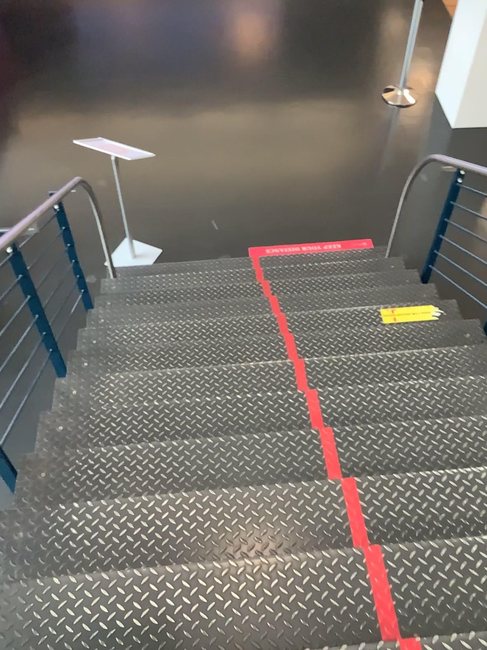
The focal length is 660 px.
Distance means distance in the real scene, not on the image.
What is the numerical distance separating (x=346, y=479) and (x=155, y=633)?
33.2 inches

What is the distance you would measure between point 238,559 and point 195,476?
0.49 m

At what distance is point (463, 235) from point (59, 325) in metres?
2.44

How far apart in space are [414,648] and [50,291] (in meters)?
3.52

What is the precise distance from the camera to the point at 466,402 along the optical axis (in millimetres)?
2726

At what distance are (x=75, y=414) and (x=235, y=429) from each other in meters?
0.70

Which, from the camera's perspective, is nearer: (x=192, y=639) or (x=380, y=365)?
(x=192, y=639)

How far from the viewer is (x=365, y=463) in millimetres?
2304

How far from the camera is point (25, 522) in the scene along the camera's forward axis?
2083 millimetres

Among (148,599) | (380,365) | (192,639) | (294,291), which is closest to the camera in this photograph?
(192,639)

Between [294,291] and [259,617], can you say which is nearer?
[259,617]

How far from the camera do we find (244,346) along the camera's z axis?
3412mm

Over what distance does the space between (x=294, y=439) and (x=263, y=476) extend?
10.4 inches

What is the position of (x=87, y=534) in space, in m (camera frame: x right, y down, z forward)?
(-0.48, 0.64, 2.00)

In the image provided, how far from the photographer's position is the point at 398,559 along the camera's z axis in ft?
6.02

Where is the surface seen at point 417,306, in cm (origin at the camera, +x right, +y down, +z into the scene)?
(101, -11, 381)

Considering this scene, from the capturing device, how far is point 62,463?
2.43 m

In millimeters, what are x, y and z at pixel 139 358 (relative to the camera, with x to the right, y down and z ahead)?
(-523, 172, 3320)

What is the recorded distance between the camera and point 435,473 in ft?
7.35

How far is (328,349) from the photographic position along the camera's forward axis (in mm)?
3267

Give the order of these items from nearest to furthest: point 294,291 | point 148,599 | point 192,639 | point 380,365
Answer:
point 192,639
point 148,599
point 380,365
point 294,291

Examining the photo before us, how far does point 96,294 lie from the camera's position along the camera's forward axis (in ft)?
14.5

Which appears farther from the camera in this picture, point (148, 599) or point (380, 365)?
point (380, 365)
